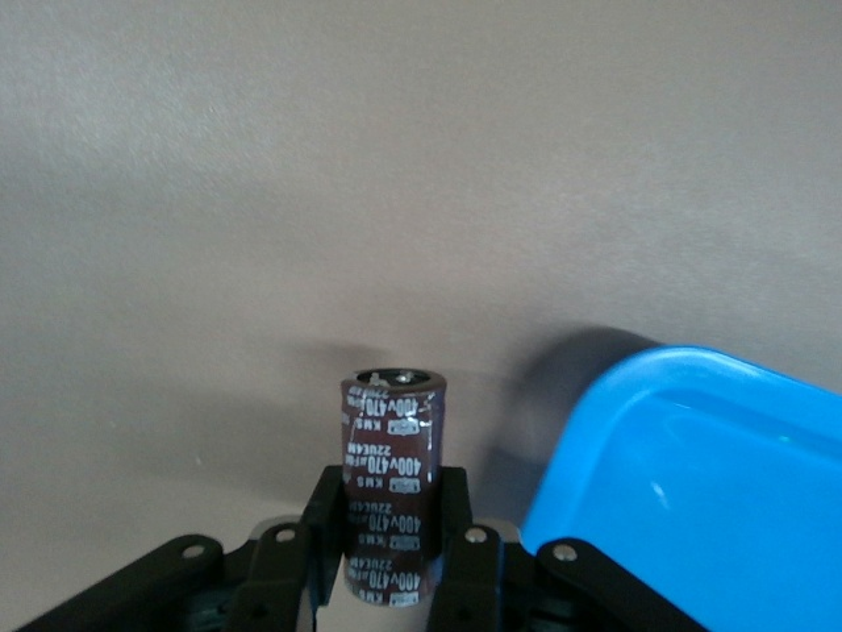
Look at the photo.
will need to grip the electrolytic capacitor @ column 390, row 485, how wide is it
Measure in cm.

About 2.5 cm across.

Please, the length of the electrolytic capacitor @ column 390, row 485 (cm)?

Roughly 6.2 cm at its longest.

